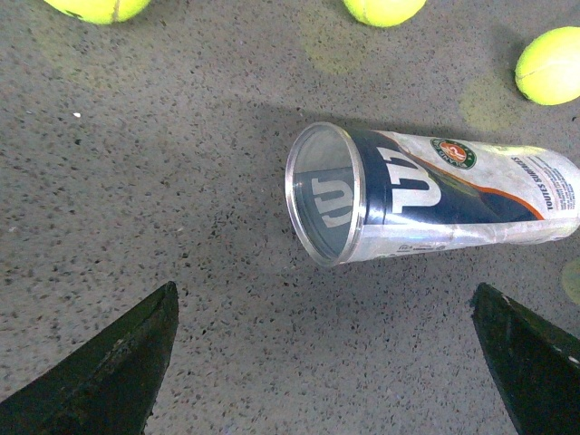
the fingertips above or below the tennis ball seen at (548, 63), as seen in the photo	below
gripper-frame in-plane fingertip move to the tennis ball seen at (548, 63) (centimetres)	22.5 right, then 3.2 up
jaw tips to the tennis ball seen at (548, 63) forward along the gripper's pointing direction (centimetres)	27.3
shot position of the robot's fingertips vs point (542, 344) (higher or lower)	higher
